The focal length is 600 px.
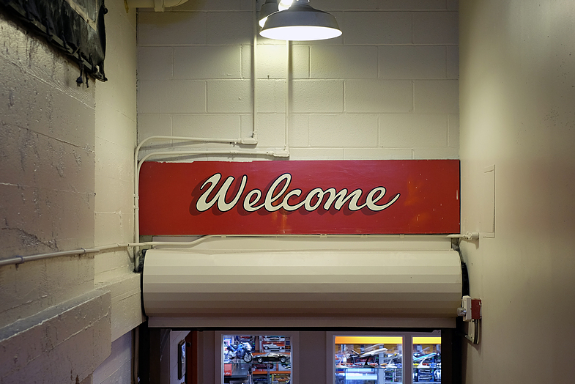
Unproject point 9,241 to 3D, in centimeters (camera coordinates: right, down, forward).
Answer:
(-92, 16, 201)

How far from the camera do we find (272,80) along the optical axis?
4044mm

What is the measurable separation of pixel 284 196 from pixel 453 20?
163 cm

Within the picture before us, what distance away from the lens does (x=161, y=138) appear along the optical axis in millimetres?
4027

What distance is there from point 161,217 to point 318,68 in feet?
4.71

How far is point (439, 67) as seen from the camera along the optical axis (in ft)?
13.2

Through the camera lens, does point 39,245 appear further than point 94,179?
No

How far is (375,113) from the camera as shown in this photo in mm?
4025

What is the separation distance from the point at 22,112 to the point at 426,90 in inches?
106

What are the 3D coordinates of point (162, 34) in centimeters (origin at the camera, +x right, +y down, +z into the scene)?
(-84, -106, 406)

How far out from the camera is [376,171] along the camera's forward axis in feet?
13.0

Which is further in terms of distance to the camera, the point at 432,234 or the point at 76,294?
the point at 432,234

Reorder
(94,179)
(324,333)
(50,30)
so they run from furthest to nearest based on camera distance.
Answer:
(324,333) > (94,179) > (50,30)

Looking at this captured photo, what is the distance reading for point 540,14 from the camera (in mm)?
2545

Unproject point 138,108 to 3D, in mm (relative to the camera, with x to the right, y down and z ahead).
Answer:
(-991, -554, 4040)

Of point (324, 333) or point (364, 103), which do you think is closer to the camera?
point (364, 103)

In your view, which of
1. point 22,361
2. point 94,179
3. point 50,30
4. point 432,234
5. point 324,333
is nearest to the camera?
point 22,361

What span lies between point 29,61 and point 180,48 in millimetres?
1966

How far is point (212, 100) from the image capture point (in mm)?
4043

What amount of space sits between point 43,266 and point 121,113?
1569 millimetres

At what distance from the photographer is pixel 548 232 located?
2.46 metres

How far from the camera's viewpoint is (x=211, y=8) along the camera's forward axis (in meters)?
4.07

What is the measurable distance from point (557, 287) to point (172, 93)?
270cm
